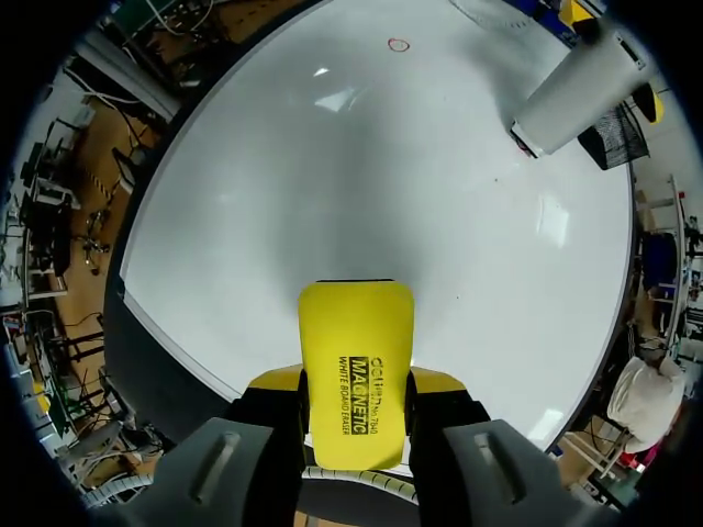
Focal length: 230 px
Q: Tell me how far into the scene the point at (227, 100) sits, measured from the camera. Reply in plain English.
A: The point at (227, 100) sits about 0.157 m away.
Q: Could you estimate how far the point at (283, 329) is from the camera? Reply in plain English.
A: Close to 0.159 m.
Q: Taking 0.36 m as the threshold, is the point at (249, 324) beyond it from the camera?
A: no
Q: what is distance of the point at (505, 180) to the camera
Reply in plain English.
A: Roughly 0.158 m.
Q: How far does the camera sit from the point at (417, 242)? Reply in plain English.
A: Its depth is about 0.159 m.
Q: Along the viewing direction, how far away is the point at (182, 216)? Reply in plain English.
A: Close to 0.158 m.
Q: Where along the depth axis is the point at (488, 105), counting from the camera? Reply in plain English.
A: The depth is 0.157 m.
